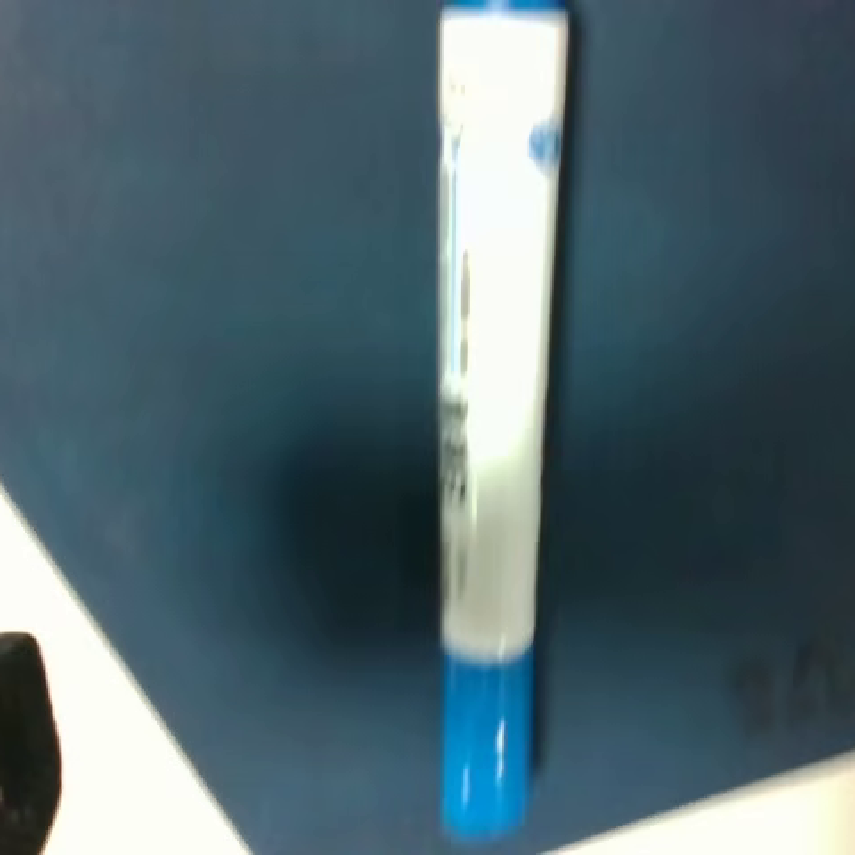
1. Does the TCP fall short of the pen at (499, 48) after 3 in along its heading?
Nope.
